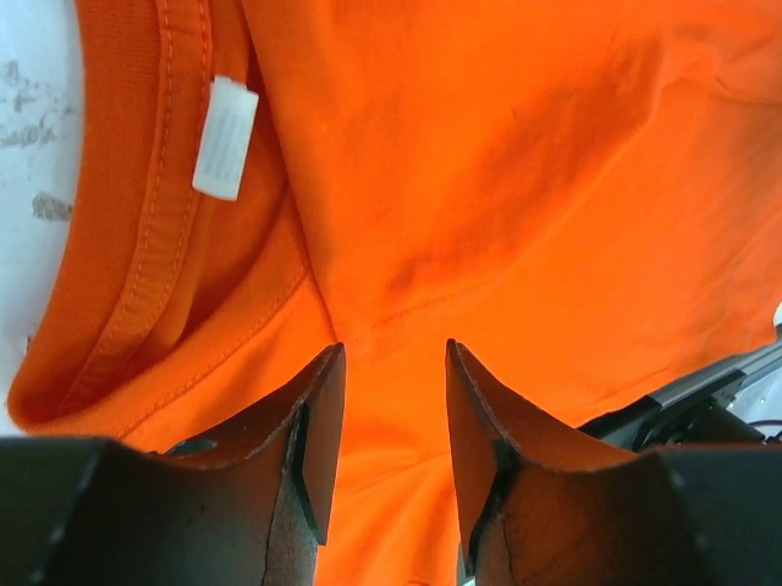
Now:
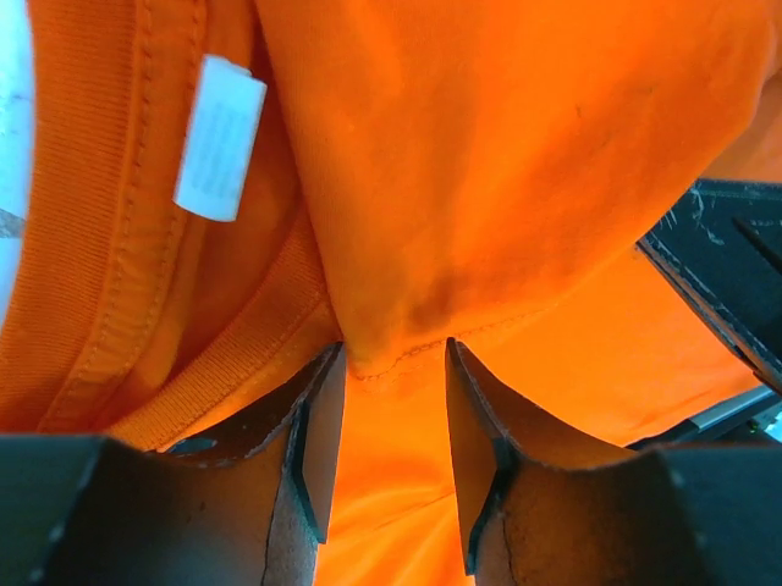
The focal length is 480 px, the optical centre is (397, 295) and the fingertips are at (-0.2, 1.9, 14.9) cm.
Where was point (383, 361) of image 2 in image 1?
[361, 327]
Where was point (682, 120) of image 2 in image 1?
[600, 122]
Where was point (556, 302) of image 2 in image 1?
[504, 274]
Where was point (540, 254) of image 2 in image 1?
[489, 233]
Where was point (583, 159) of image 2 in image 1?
[519, 153]
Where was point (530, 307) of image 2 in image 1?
[483, 279]
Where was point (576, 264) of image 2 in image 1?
[518, 240]
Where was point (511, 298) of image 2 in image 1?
[466, 271]
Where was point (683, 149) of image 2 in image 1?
[598, 143]
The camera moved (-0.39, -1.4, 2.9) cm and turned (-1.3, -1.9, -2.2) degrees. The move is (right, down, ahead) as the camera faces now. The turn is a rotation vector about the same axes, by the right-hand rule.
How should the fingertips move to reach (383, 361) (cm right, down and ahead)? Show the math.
Match in image 1: (361, 327)
Lens distortion: small
Corrected for the turn = (361, 327) rotated by (1.3, 1.9, 2.2) degrees = (376, 315)
Disparity in y = 315 - 361 = -46 px
Pixels from centre = 315 - 295 = 20 px
Depth = (focal length × move down - pixels from centre × move ahead) / disparity = (480 × (-1.4) - 20 × 2.9) / (-46) = (-672 - 58) / (-46) = -730 / (-46) = 15.9 cm
Right of the camera = (x - centre x) × depth / focal length = (383 - 397) × 15.9 / 480 = -0.5 cm
Down from the camera = (y - centre y) × depth / focal length = (361 - 295) × 15.9 / 480 = 2.2 cm
From the fingertips = (right, down, depth) - fingertips = (-0.5, 2.2, 15.9) - (-0.2, 1.9, 14.9) = (-0.3, 0.3, 1.0) cm
Is that point where the fingertips would close? yes
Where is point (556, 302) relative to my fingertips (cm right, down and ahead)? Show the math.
Match in image 1: (504, 274)
Lens distortion: small
Corrected for the turn = (504, 274) rotated by (1.3, 1.9, 2.2) degrees = (522, 267)
Disparity in y = 267 - 302 = -35 px
Pixels from centre = 267 - 295 = -28 px
Depth = (focal length × move down - pixels from centre × move ahead) / disparity = (480 × (-1.4) - (-28) × 2.9) / (-35) = (-672 - (-81.2)) / (-35) = -590.8 / (-35) = 16.9 cm
Right of the camera = (x - centre x) × depth / focal length = (556 - 397) × 16.9 / 480 = 5.6 cm
Down from the camera = (y - centre y) × depth / focal length = (302 - 295) × 16.9 / 480 = 0.2 cm
From the fingertips = (right, down, depth) - fingertips = (5.6, 0.2, 16.9) - (-0.2, 1.9, 14.9) = (5.8, -1.7, 2.0) cm
Is that point where the fingertips would close? no
